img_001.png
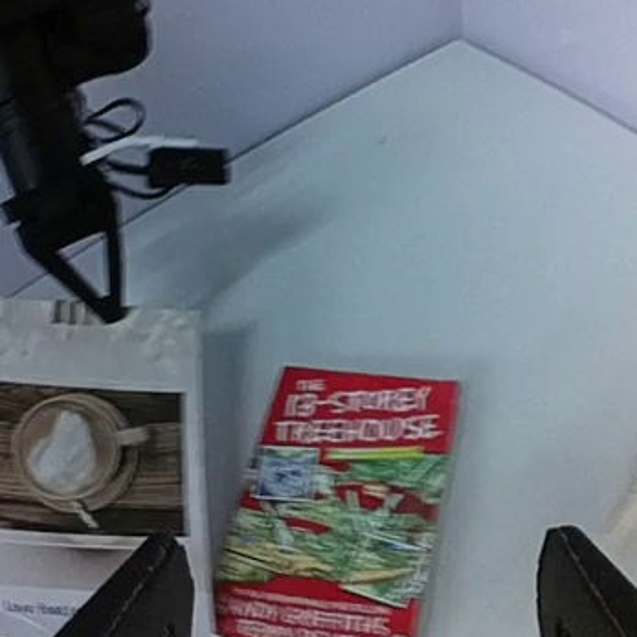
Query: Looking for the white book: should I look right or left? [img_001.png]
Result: left
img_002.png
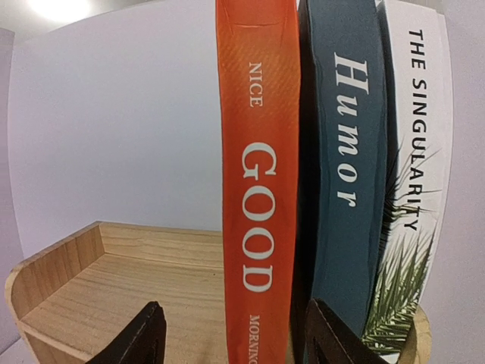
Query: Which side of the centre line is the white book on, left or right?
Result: right
